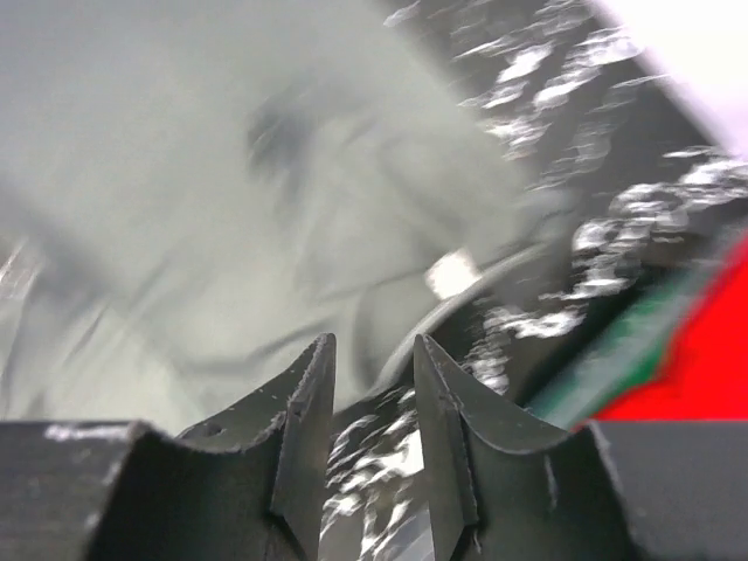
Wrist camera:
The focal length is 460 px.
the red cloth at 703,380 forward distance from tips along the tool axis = 50 mm
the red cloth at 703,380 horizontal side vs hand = right
